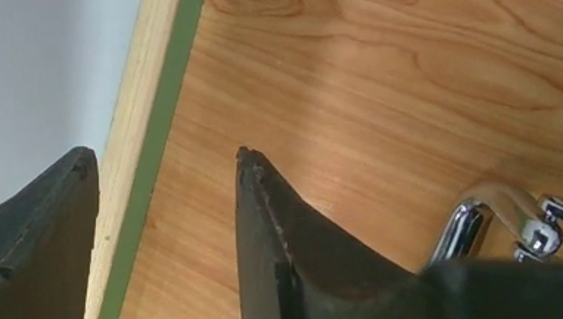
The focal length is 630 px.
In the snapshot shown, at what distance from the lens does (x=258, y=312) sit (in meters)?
0.095

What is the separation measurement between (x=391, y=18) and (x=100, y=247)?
5.53 inches

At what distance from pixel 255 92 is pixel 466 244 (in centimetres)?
8.4

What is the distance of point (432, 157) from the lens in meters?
0.215

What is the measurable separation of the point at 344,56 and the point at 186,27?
0.057 metres

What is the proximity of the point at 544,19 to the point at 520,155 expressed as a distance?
0.041 metres

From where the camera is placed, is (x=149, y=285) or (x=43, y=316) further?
(x=149, y=285)

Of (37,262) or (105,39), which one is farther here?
(105,39)

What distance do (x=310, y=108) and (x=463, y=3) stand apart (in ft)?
0.196

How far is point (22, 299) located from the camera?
80mm

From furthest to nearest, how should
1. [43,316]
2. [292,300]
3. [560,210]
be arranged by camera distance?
[560,210], [43,316], [292,300]

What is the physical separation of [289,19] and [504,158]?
8.1 cm

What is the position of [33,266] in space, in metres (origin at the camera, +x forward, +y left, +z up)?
(0.084, 0.034, -0.015)

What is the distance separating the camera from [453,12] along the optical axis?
20.1cm

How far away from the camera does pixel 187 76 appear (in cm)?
23.6

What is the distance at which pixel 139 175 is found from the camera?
9.57 inches

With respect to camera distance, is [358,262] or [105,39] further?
[105,39]

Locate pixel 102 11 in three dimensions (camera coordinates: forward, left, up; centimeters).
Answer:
(23.8, 7.1, 5.8)

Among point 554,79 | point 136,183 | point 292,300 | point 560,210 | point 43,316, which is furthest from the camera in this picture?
point 136,183

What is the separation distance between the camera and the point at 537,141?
204mm

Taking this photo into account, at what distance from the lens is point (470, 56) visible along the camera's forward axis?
0.204 metres

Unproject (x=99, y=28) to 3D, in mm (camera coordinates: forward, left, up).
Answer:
(240, 72, 52)

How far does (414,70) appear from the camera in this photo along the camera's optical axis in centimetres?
21.0
